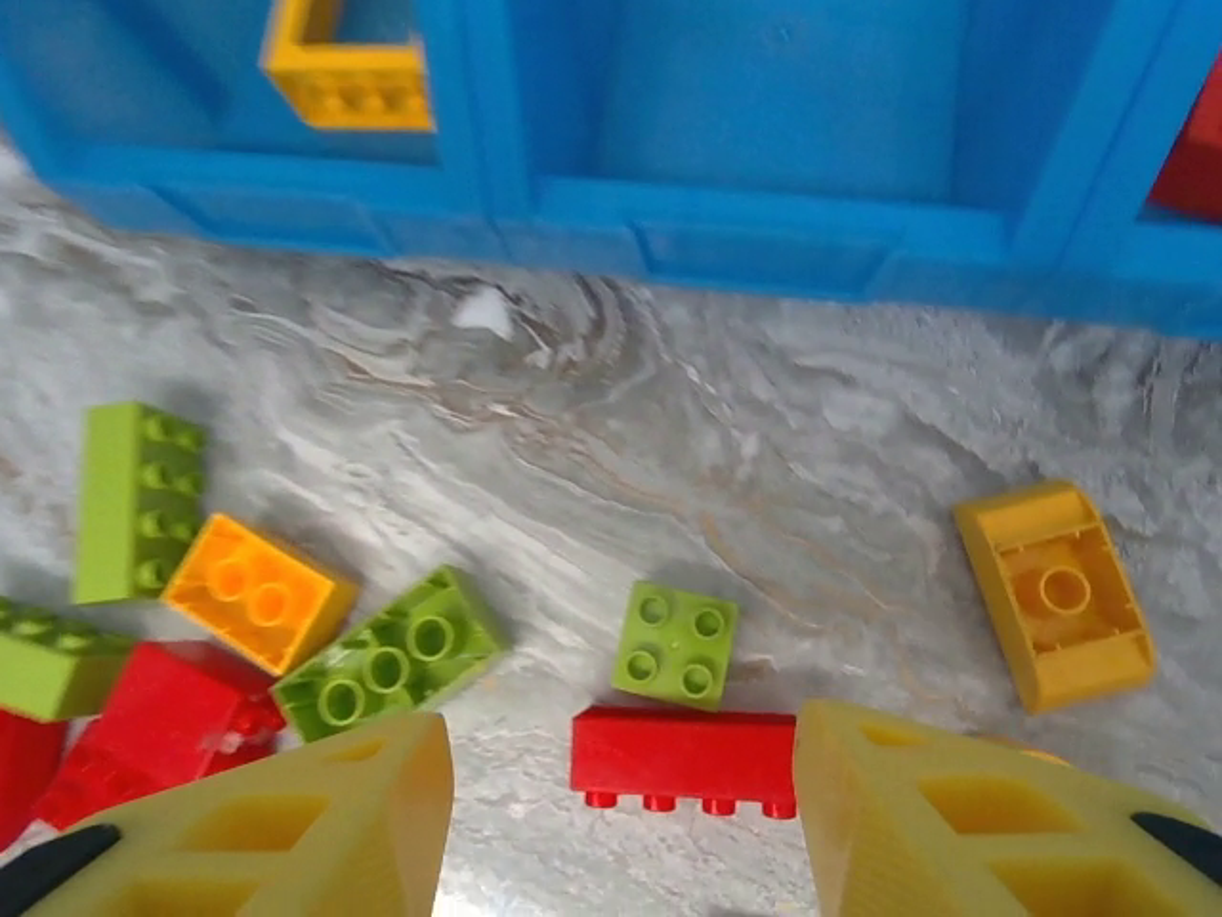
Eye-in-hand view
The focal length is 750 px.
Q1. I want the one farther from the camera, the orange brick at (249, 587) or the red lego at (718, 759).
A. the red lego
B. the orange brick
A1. B.

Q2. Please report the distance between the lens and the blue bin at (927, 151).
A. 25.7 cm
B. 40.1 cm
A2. A.

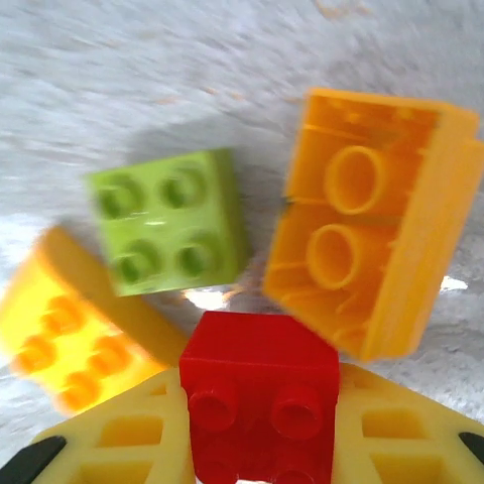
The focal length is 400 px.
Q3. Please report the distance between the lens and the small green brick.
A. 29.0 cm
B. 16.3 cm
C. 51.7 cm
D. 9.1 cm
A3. D.

